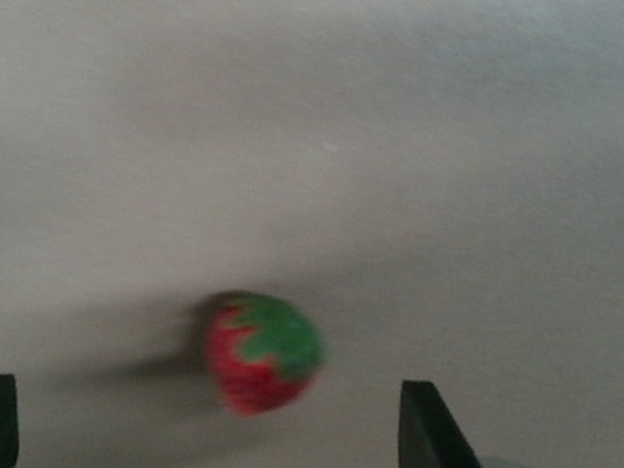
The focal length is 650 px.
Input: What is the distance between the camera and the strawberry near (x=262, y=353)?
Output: 172 mm
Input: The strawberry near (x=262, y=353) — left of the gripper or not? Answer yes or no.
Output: no
